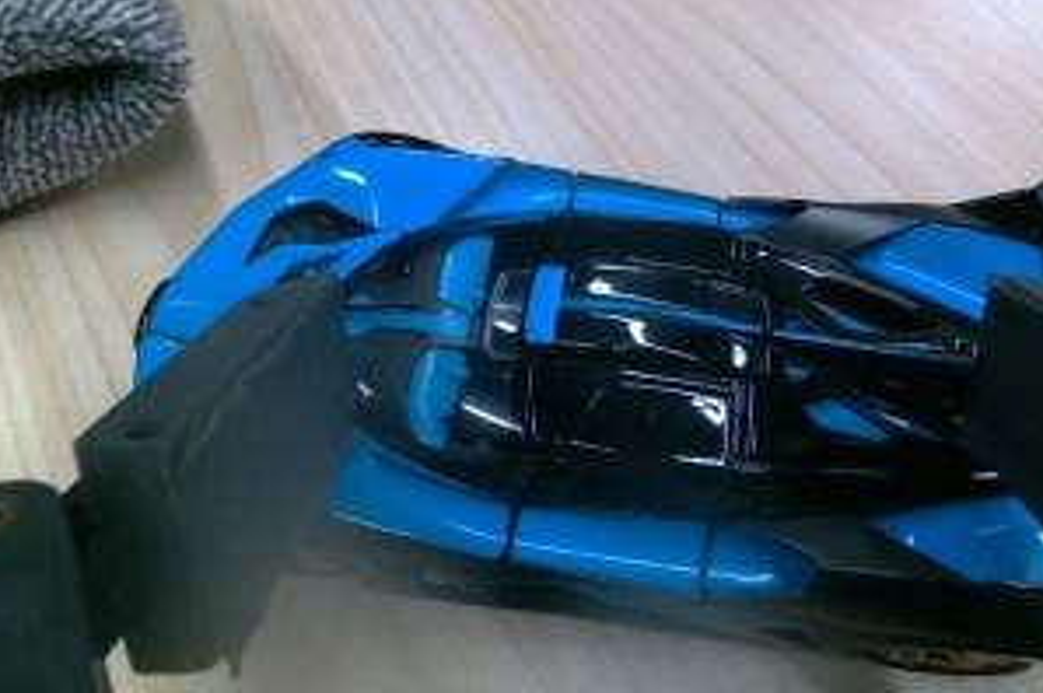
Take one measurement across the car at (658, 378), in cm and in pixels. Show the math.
Physical size ≈ 6.3 cm
Edge pixels: (641, 620), (673, 190)
Size in pixels = sqrt((673 - 641)^2 + (620 - 190)^2) = 431 px
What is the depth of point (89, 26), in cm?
12.1
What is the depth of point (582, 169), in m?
0.157
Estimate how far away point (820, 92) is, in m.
0.173
